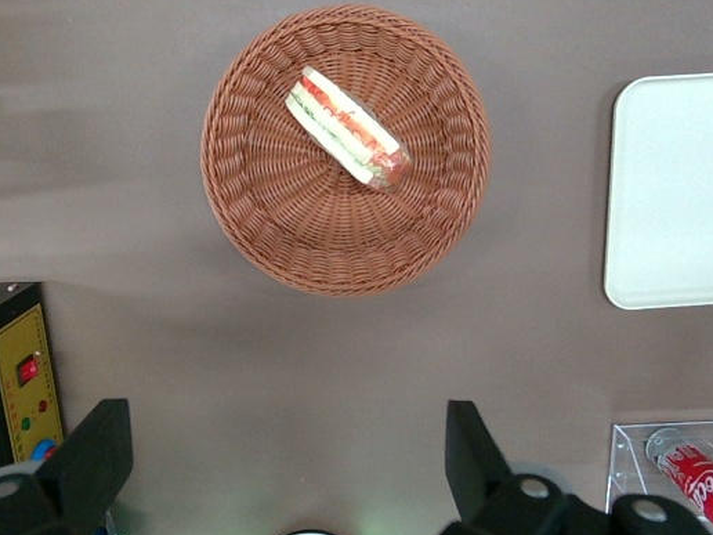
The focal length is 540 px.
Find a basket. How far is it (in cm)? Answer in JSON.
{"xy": [336, 237], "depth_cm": 60.6}
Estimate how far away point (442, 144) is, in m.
0.580
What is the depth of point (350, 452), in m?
0.684
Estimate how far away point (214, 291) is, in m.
0.633
